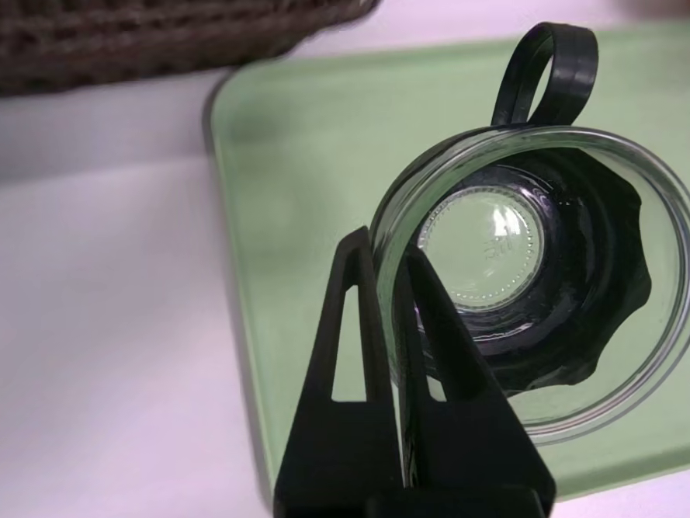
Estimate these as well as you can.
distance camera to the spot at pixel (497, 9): 320 mm
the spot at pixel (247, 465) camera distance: 263 mm
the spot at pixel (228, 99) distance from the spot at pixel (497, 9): 181 mm
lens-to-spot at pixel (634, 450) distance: 291 mm
